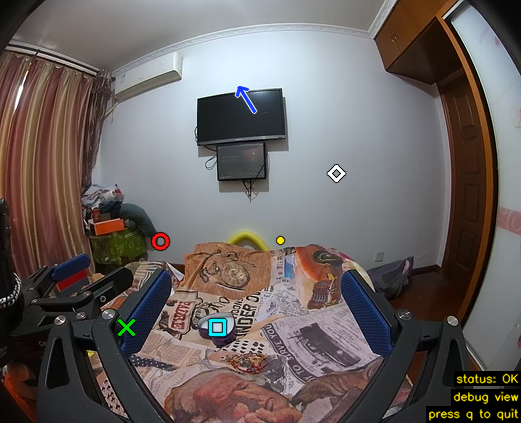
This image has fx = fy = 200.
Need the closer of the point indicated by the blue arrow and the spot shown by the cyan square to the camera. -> spot shown by the cyan square
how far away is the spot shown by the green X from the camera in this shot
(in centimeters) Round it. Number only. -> 6
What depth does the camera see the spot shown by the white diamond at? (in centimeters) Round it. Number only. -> 152
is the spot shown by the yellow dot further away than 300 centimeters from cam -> no
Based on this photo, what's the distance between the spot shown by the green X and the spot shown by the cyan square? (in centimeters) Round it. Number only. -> 45
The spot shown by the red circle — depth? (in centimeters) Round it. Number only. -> 185
